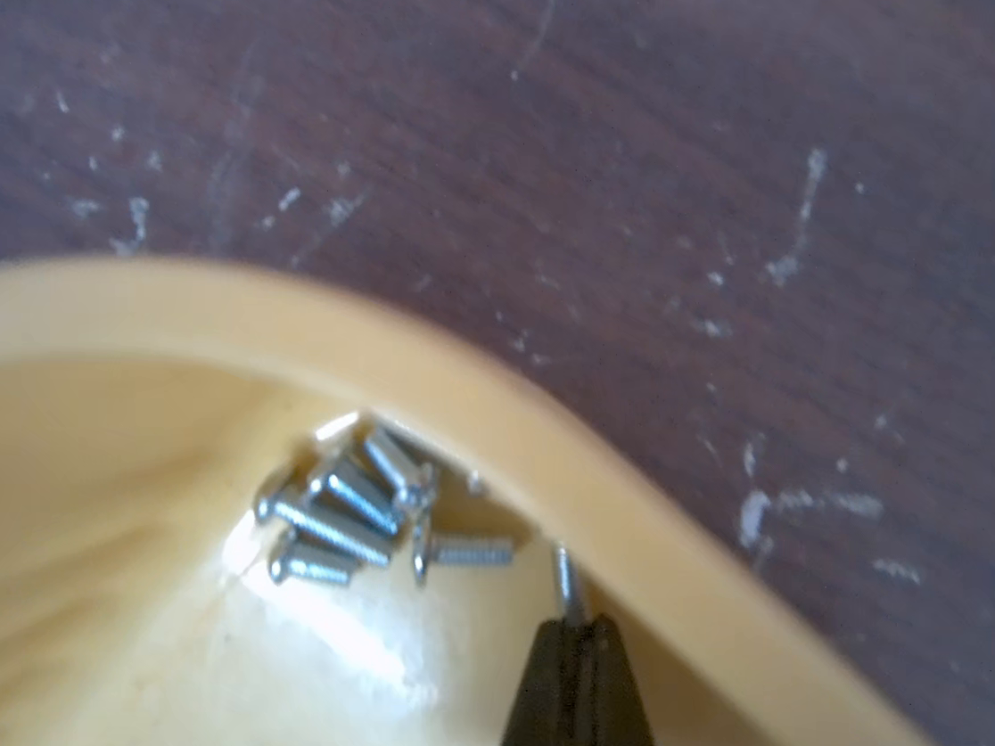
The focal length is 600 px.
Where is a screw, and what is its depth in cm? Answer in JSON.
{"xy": [299, 559], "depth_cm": 9.8}
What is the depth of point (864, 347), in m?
0.10
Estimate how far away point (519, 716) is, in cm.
7.6
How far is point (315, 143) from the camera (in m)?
0.10
